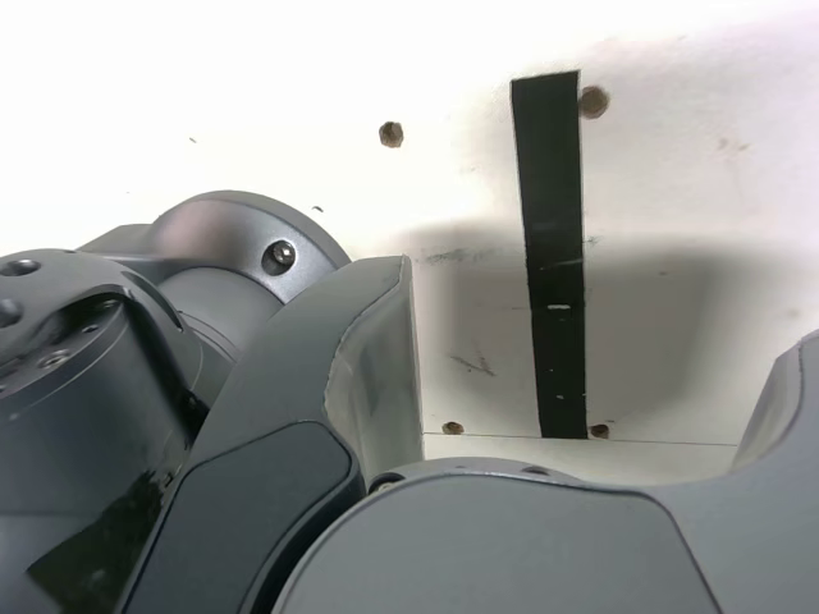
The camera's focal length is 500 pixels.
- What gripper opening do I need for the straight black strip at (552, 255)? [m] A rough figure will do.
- ~0.02 metres
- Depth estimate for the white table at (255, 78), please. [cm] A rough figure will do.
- ~17 centimetres
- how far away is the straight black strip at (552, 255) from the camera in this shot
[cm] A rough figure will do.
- ~18 centimetres
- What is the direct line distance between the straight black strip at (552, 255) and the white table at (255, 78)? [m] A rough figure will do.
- ~0.12 metres
